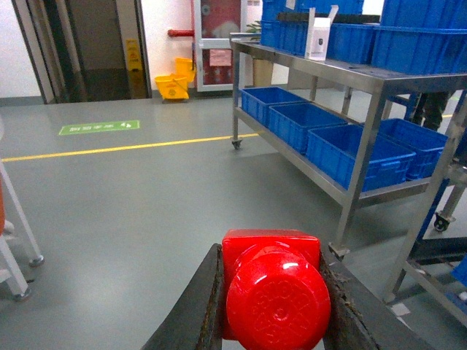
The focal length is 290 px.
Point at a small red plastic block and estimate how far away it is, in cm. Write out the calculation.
Position in the image: (278, 308)
Endpoints: (225, 289), (327, 289)
Size in pixels = 327 - 225 = 102 px
Actual size: about 2.6 cm
Distance = focal length * actual size / size in pixels = 290 * 2.6 / 102 = 7.4 cm
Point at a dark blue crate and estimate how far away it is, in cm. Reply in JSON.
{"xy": [388, 160], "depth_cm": 129.3}
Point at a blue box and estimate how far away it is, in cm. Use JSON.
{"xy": [260, 106], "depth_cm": 208.1}
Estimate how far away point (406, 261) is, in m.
1.135
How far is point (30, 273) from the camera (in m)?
1.402
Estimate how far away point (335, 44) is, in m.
1.547
